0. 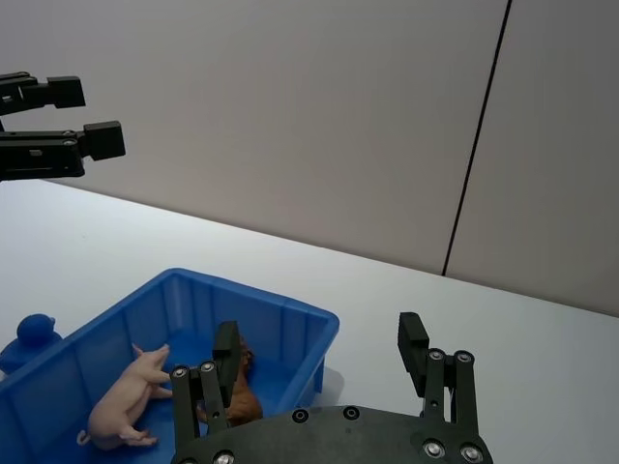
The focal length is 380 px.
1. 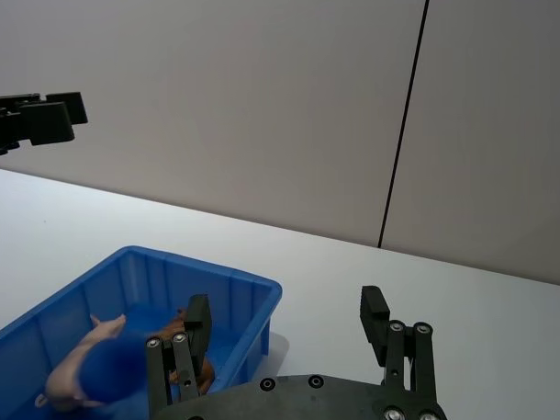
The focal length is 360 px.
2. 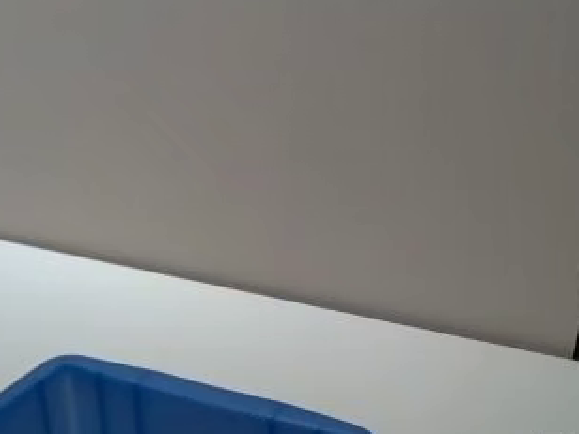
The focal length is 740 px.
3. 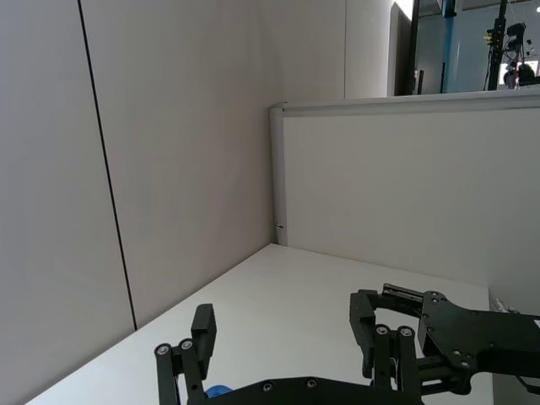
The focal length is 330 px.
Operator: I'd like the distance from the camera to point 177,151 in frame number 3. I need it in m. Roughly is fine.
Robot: The distance between the camera and point 177,151 in frame number 3 comes out to 0.58m.
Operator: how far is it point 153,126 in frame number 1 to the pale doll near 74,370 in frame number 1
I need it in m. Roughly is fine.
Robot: As the crow flies, point 153,126 in frame number 1 to the pale doll near 74,370 in frame number 1 is 0.41m.
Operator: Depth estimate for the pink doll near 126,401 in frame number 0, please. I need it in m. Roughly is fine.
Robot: The pink doll near 126,401 in frame number 0 has a depth from the camera of 0.28m.
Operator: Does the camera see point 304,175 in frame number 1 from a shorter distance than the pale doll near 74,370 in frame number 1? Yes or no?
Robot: No.
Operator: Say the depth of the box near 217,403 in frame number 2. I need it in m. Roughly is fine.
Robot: The box near 217,403 in frame number 2 appears at a camera distance of 0.35m.
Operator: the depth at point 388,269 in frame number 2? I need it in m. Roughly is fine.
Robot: Point 388,269 in frame number 2 sits 0.57m from the camera.
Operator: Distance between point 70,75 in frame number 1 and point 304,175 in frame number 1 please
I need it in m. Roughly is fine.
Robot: The 3D distance between point 70,75 in frame number 1 and point 304,175 in frame number 1 comes to 0.42m.
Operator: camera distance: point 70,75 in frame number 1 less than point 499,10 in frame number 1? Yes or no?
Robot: No.
